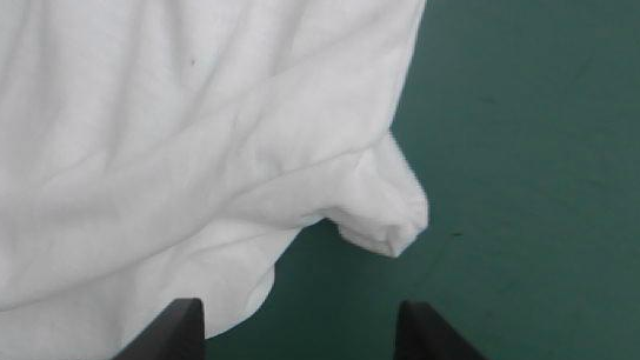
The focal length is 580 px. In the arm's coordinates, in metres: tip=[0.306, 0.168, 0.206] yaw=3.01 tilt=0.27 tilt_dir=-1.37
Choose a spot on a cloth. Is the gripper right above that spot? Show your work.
Cloth: pixel (146, 105)
Going straight down, the gripper lands at: (320, 237)
Offset right in the image ~ -0.069 m
Offset up in the image ~ 0.051 m
Image right, in the arm's axes = (cos(yaw), sin(yaw)) = (cos(3.01), sin(3.01)) = (-0.991, 0.131)
Image up, in the arm's axes = (-sin(yaw), cos(yaw)) = (-0.131, -0.991)
Move = offset right * image right + offset up * image up = -0.069 * (-0.991, 0.131) + 0.051 * (-0.131, -0.991) = (0.062, -0.060) m
Goal = tip + move = (0.306, 0.168) + (0.062, -0.060) = (0.368, 0.108) m
Length of the move = sqrt(0.062**2 + (-0.060)**2) = 0.086 m
Lined up (within 0.02 m)? 0.086 >= 0.02, so no
